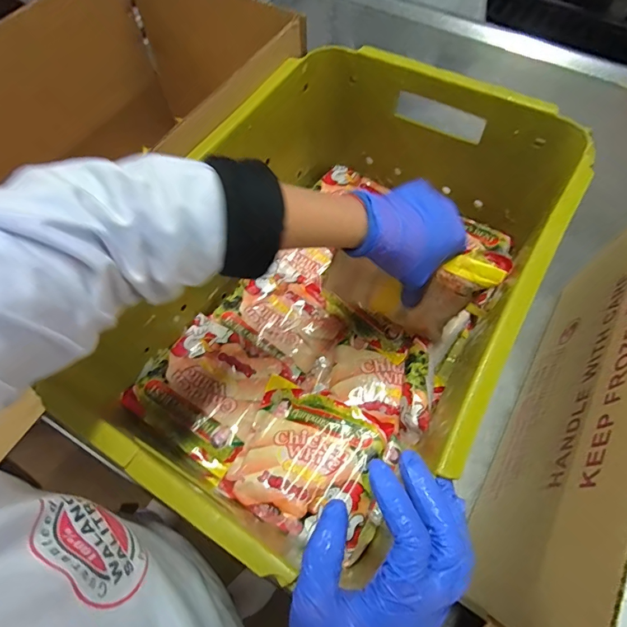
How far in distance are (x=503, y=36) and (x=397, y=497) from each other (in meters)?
1.08

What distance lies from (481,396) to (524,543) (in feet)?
0.47

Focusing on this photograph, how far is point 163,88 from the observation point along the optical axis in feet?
2.37

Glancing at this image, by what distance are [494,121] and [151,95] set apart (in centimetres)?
56.5

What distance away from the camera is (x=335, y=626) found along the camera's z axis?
0.22 metres

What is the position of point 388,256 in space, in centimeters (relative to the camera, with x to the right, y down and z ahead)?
(6.5, -4.9, 36.1)

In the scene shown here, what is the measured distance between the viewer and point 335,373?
1.730ft

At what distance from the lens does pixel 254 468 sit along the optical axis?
454 millimetres

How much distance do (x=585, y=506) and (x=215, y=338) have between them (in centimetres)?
41.7

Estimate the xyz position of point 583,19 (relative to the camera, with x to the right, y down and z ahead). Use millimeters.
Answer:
(1324, -1442, 2038)

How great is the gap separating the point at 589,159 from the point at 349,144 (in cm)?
31.7

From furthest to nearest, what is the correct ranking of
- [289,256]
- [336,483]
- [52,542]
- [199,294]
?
[289,256] > [199,294] > [336,483] > [52,542]

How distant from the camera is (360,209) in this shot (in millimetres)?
337

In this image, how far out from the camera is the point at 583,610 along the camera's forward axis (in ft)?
0.79

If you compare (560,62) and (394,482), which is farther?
(560,62)

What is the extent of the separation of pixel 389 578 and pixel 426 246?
0.25m

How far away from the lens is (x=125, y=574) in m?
0.23

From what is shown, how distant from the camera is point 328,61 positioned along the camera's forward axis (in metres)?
0.52

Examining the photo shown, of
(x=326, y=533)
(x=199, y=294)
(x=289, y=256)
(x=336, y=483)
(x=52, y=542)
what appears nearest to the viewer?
(x=52, y=542)

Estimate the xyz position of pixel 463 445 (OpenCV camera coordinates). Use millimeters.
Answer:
(104, 91, 287)

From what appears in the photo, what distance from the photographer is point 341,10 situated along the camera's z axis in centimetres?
108.5

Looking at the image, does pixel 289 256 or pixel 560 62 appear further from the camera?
pixel 560 62
